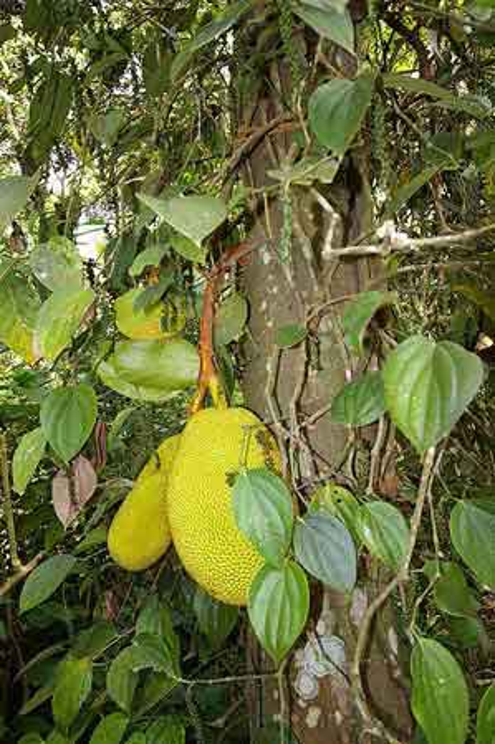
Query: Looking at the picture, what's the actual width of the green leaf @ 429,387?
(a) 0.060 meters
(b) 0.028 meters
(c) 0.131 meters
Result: c
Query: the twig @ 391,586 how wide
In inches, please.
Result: 0.4 inches
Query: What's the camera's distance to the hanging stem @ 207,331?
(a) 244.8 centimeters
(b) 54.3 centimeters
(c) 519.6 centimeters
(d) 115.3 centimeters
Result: a
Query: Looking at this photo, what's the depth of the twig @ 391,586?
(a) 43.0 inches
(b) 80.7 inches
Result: b
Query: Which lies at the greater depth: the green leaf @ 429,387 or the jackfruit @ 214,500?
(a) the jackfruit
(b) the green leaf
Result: a
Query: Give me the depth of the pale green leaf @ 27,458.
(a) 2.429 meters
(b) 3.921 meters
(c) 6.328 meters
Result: a
